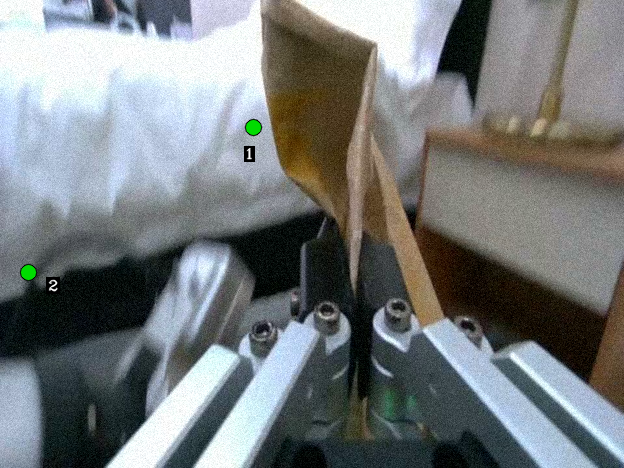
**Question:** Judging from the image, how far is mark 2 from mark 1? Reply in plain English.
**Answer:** The distance separating mark 2 and mark 1 is roughly 14.1 inches.

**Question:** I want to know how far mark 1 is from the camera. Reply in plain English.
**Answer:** From where the picture was taken, mark 1 is about 21.4 inches away.

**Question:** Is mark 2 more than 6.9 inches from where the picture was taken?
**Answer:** yes

